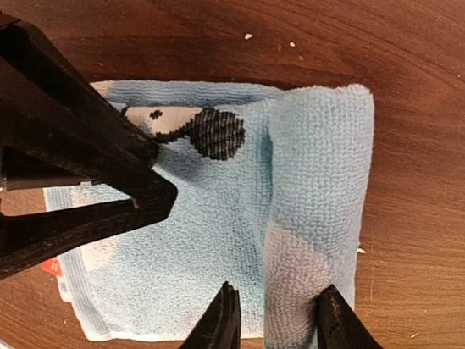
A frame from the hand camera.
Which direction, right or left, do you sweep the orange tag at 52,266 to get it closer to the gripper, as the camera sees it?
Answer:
Right.
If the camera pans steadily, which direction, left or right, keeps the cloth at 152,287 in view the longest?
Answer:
Left.
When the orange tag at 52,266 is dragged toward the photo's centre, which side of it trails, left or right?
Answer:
Left.
